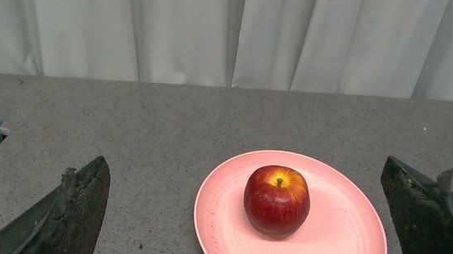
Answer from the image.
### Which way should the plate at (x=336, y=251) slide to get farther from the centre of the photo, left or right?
right

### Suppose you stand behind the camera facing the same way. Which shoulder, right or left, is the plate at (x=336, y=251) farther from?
left

